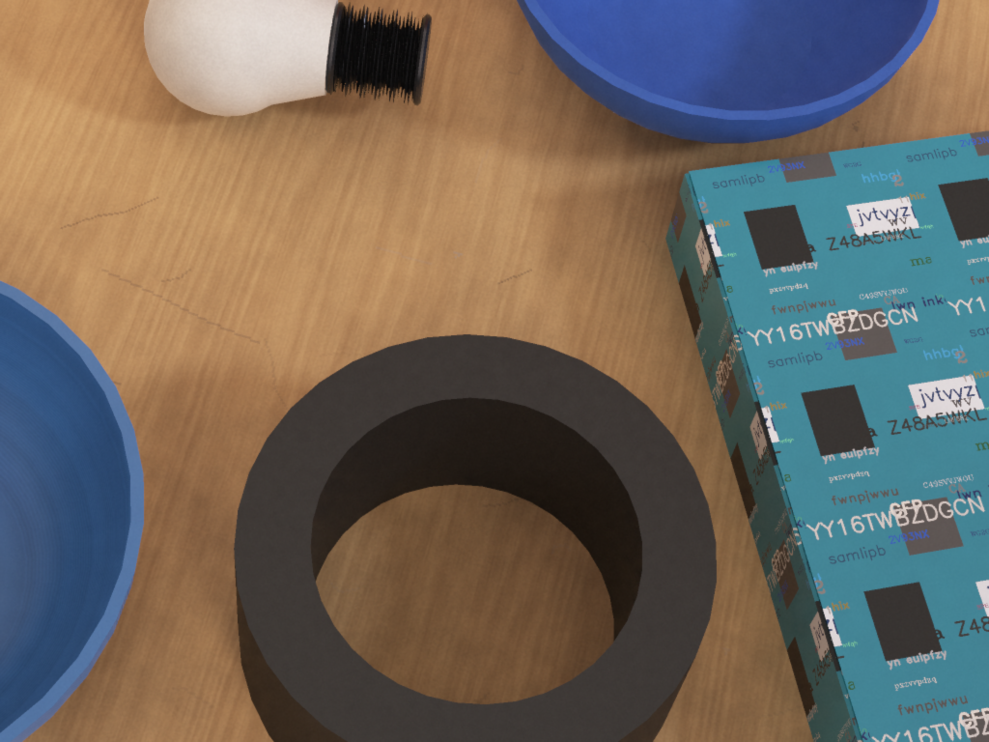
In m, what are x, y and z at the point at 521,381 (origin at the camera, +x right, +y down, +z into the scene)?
(0.006, 0.002, 0.504)

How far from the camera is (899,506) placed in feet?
1.685

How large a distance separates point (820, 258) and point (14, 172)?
218 millimetres

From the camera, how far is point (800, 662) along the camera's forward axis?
519 mm

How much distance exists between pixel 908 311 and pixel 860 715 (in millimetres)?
111

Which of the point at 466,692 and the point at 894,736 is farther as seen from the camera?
the point at 466,692

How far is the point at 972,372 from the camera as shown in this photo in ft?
1.750

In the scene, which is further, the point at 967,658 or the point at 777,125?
the point at 777,125

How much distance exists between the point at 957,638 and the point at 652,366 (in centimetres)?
11.4

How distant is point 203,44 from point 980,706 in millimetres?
258

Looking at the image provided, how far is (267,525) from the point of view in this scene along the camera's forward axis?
481mm

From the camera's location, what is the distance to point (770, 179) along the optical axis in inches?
21.90

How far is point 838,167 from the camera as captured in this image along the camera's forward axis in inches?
22.04

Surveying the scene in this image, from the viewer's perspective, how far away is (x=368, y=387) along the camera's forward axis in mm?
500

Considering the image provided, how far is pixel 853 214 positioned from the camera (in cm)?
55.3

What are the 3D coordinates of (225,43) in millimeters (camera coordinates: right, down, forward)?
(-71, -86, 555)

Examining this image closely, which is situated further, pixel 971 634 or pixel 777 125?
pixel 777 125
